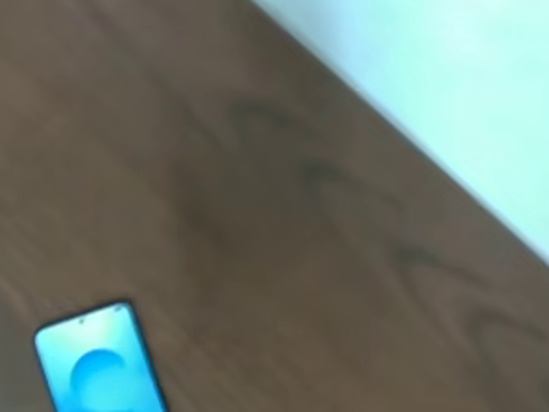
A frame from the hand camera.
| closer to camera (point x=416, y=122 vs point x=274, y=409) | Point x=274, y=409. |
| greater camera distance (point x=459, y=167, point x=60, y=37) | Point x=459, y=167. |
| point x=370, y=137 to point x=37, y=21 depth separation | 10 centimetres. |
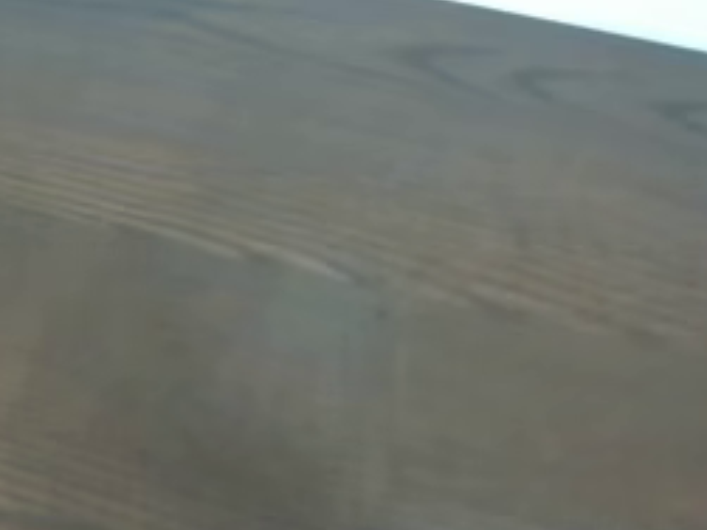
| greater camera distance (point x=423, y=272, point x=623, y=460) | Point x=423, y=272. |
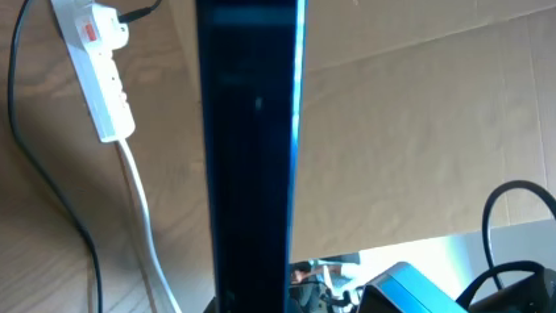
| greater camera distance (point x=539, y=179, point x=79, y=293) | Point x=539, y=179. |
